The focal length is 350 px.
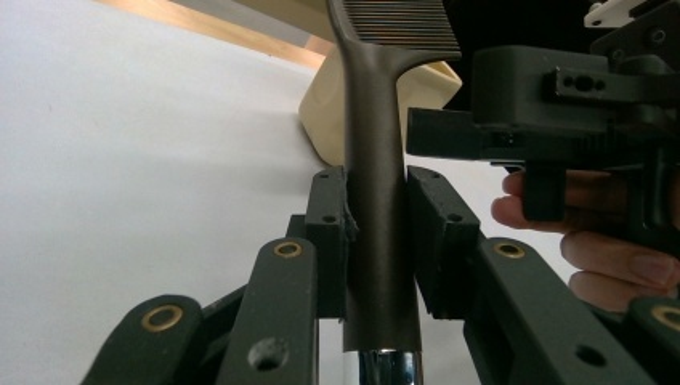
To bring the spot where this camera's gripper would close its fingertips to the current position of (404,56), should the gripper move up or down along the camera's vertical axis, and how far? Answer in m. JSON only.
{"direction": "up", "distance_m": 0.051}

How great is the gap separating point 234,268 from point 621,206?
0.20m

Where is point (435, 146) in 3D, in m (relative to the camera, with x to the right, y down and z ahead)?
(0.048, -0.023, 0.175)

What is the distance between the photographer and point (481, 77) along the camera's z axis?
4.12 inches

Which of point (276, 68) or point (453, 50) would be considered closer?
point (453, 50)

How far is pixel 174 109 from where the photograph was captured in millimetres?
247

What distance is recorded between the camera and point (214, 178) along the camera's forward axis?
22.3cm

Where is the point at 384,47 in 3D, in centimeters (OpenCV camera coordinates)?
(1.6, -5.2, 12.4)

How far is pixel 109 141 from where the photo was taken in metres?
0.20

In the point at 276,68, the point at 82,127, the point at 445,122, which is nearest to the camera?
the point at 445,122

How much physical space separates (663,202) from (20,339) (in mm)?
233

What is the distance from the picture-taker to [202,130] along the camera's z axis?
249 millimetres

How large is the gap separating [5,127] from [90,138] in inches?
1.34

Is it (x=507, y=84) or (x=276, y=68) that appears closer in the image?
(x=507, y=84)

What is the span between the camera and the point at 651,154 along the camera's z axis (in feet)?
0.41

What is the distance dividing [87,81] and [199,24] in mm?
206

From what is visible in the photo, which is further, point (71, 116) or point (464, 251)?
point (71, 116)

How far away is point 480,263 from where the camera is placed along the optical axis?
69mm

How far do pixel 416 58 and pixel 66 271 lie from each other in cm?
16.5

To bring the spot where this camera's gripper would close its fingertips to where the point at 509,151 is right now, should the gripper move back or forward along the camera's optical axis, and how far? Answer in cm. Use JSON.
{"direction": "forward", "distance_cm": 6.0}

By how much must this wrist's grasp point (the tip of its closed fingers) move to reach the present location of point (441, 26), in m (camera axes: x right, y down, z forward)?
(0.033, -0.072, 0.034)

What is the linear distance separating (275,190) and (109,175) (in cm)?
9.9

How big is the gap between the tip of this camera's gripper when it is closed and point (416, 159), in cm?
32.2

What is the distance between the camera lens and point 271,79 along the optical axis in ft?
1.17

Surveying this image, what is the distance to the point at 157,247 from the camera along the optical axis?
6.77 inches

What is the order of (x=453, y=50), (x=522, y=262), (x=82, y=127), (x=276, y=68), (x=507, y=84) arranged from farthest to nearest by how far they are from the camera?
(x=276, y=68)
(x=82, y=127)
(x=453, y=50)
(x=507, y=84)
(x=522, y=262)

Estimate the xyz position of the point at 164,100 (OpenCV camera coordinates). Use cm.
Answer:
(-12.6, -6.6, 24.9)
